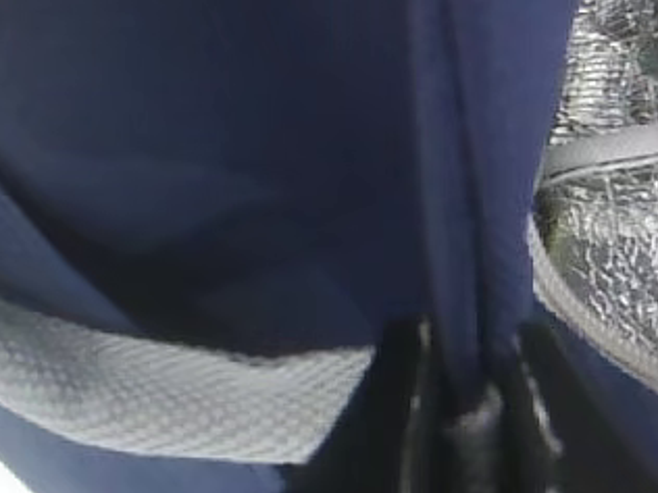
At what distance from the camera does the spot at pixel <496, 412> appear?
0.102m
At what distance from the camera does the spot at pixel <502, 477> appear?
0.101m
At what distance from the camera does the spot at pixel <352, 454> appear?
0.090m
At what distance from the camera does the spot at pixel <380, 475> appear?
0.086m
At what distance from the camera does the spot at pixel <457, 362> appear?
0.110m
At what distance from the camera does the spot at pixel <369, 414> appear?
0.096m
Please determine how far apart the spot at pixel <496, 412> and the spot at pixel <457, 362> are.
0.009m
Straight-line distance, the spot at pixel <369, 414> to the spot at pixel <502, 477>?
0.016m
